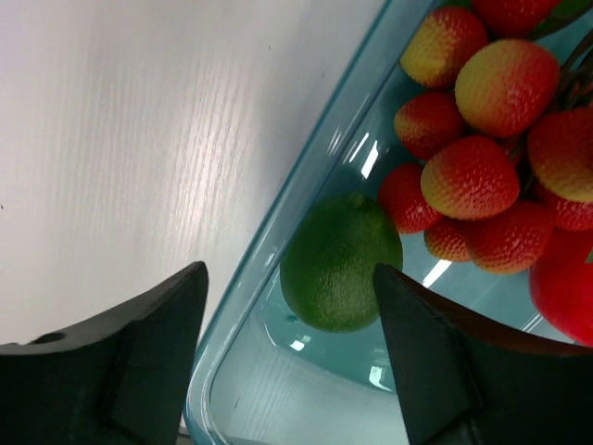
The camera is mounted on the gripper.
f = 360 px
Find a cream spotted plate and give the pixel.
not in the image
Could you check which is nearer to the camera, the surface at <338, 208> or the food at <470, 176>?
the food at <470, 176>
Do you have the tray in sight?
yes
